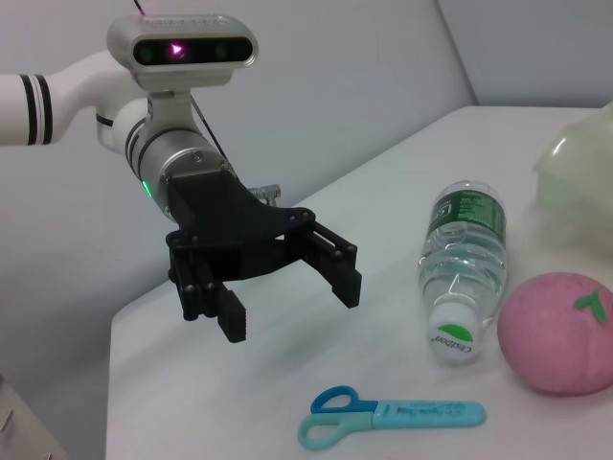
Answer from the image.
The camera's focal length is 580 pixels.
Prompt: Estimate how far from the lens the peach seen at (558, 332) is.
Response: 29.4 cm

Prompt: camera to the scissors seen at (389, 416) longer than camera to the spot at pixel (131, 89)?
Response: No

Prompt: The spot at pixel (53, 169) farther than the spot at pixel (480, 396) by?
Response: 39.6 cm

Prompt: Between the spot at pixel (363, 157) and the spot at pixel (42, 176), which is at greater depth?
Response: The spot at pixel (363, 157)

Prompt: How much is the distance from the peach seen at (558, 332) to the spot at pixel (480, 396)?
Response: 7.2 cm

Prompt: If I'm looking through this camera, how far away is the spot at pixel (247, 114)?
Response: 81.5 cm

